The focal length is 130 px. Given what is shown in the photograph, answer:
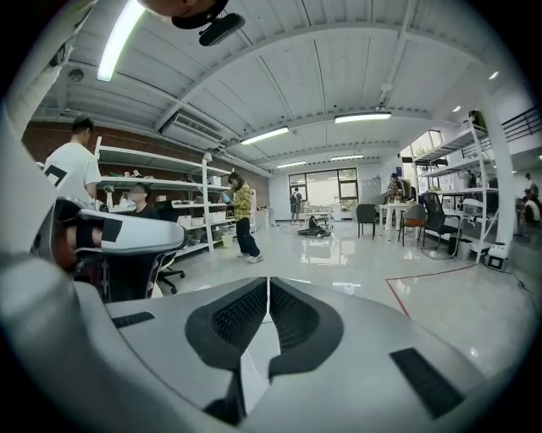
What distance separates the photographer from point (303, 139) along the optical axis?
12.293ft

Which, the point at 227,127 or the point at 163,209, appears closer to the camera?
the point at 163,209

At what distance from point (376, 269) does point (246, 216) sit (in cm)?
214.4

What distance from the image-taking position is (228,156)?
383.5cm

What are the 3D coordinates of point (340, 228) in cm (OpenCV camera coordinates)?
(230.1, 42.6, 404.3)

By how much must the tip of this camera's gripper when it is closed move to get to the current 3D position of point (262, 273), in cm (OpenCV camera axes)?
(-14.1, 77.8, 166.5)

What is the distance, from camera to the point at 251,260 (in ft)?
6.971

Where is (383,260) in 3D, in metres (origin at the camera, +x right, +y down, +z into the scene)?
(1.681, 0.681, 1.551)

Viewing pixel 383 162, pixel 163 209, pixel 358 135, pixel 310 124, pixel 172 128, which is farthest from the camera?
pixel 383 162

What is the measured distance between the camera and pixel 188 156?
9.525 feet

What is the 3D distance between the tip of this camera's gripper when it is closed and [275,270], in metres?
1.887

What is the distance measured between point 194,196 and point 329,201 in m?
5.077

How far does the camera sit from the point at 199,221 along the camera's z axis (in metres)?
2.614

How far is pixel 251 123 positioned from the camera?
2842 mm

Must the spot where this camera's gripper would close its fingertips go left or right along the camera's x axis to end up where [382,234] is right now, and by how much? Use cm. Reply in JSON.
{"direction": "right", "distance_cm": 286.8}

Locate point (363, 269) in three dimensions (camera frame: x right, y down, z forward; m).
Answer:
(1.256, 0.734, 1.490)

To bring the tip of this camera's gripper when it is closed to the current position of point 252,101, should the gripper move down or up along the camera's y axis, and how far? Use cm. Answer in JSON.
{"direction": "up", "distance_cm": 235.4}

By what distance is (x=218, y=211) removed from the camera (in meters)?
3.729

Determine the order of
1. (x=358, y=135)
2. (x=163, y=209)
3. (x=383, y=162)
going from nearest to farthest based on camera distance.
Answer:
1. (x=163, y=209)
2. (x=358, y=135)
3. (x=383, y=162)

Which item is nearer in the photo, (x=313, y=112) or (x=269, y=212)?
(x=313, y=112)

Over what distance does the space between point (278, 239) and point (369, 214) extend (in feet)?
7.717

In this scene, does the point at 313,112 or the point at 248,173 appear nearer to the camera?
the point at 313,112

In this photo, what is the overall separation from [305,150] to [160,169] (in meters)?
4.649

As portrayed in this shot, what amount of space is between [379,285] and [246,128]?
4.097 m

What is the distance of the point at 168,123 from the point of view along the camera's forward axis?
1.895 m

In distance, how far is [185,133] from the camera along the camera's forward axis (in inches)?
89.74

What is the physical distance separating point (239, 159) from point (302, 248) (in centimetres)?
354.6
